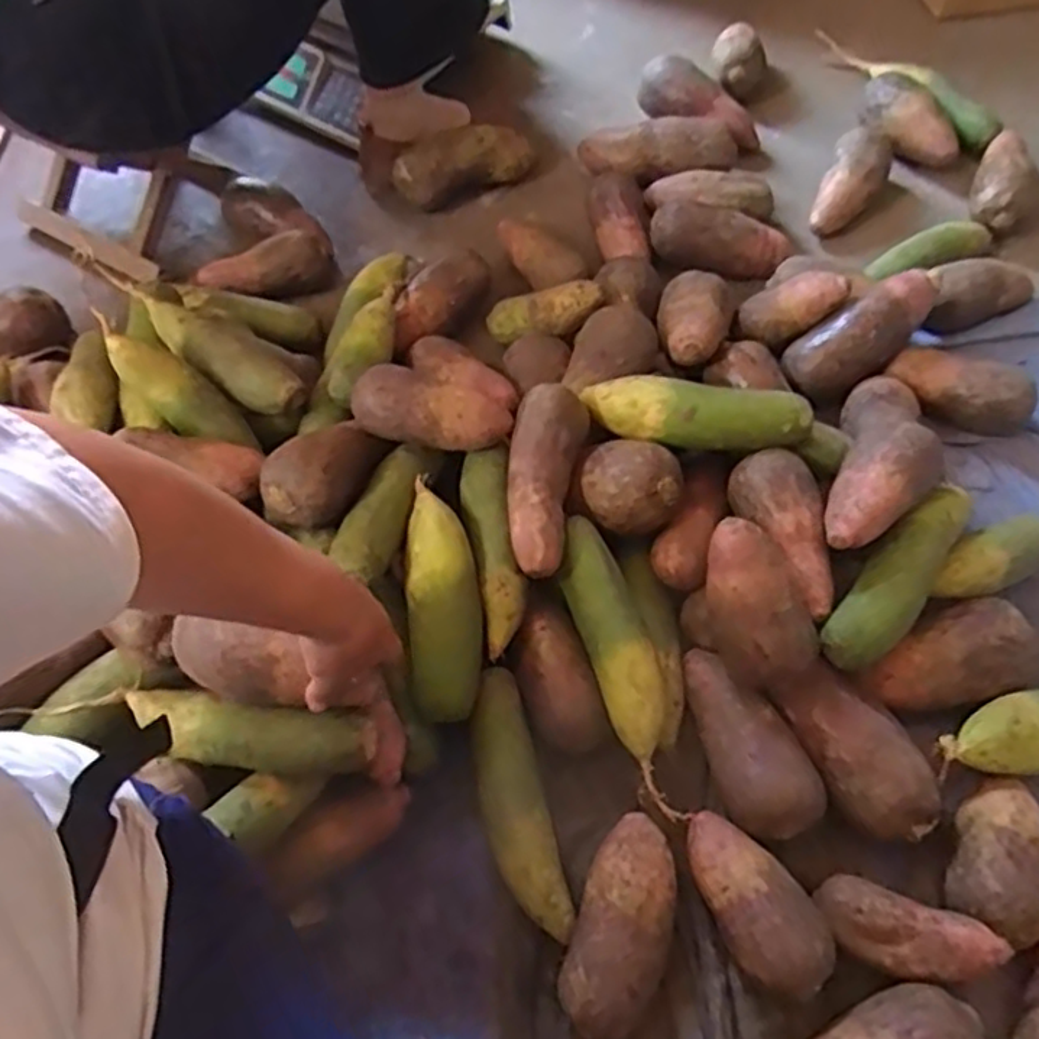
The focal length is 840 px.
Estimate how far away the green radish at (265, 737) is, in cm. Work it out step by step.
Edge pixels: (133, 718), (375, 751)
True span ≈ 18.2 cm
Span in the image = √((375 - 133)² + (751 - 718)²) = 244 px
Distance from the camera = focal length × true span / span in the image = 840 × 18.2 / 244 = 62.7 cm
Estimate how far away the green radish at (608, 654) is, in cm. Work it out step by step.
Edge pixels: (571, 518), (656, 750)
True span ≈ 21.3 cm
Span in the image = √((656 - 571)² + (750 - 518)²) = 247 px
Distance from the camera = focal length × true span / span in the image = 840 × 21.3 / 247 = 72.4 cm
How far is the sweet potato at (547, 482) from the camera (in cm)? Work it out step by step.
Edge pixels: (561, 383), (521, 570)
True span ≈ 17.2 cm
Span in the image = √((561 - 521)² + (570 - 383)²) = 191 px
Distance from the camera = focal length × true span / span in the image = 840 × 17.2 / 191 = 75.6 cm
